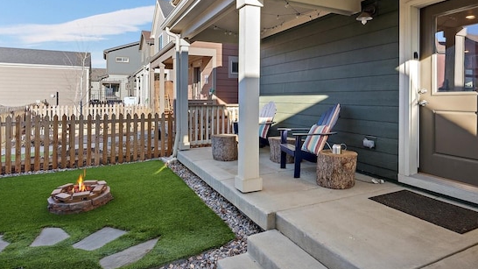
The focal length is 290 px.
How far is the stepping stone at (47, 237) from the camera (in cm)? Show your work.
Endpoints: (35, 238), (69, 236)
Physical size ≈ 30.7 cm
Apparent size = √((69 - 35)² + (238 - 236)²) = 34 px
Distance = focal length · physical size / apparent size = 290 · 30.7 / 34 = 261.9 cm
